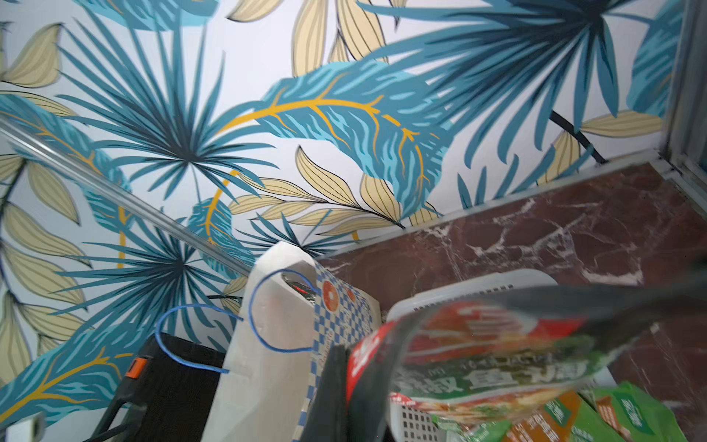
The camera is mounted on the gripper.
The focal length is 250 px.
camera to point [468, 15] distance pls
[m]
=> around 0.370 m
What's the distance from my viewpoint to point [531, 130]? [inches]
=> around 18.8 in
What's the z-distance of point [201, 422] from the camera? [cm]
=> around 61.4 cm
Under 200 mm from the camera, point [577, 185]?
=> no
